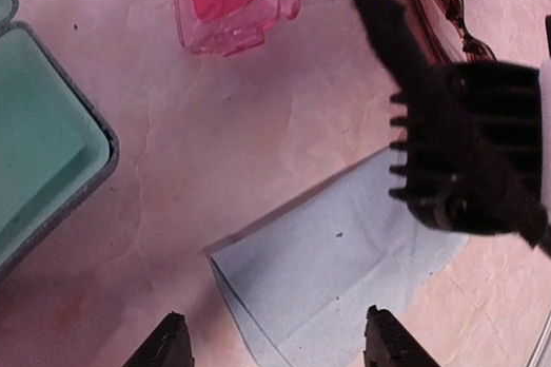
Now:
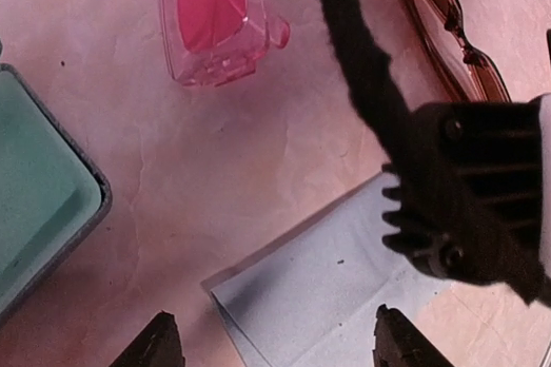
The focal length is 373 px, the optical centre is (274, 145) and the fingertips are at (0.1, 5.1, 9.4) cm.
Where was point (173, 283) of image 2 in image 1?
[174, 247]
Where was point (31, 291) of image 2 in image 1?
[31, 246]
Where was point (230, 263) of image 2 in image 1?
[232, 229]
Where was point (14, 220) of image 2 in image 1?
[18, 177]
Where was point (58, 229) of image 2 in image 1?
[63, 185]
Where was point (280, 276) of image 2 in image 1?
[280, 246]
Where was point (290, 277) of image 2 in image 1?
[289, 248]
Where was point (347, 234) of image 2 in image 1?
[346, 208]
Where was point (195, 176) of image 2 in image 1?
[200, 142]
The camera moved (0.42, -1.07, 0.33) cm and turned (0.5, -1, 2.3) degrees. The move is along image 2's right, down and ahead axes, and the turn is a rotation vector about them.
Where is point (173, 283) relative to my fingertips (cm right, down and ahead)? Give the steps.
In image 1: (174, 247)
Lens distortion: too large to triangulate
Estimated depth ≈ 12.5 cm
Right of the camera ≈ -3.6 cm
Down from the camera ≈ 5.0 cm
From the fingertips = (right, down, depth) − fingertips = (-3.6, 5.0, 12.5) − (0.1, 5.1, 9.4) = (-3.7, -0.1, 3.1) cm
Would closing now pinch that exact spot? no
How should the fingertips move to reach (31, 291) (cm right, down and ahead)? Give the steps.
In image 1: (31, 246)
Lens distortion: too large to triangulate
Estimated depth ≈ 9.4 cm
Right of the camera ≈ -7.7 cm
Down from the camera ≈ 4.6 cm
From the fingertips = (right, down, depth) − fingertips = (-7.7, 4.6, 9.4) − (0.1, 5.1, 9.4) = (-7.8, -0.5, 0.0) cm
Would closing now pinch that exact spot? no
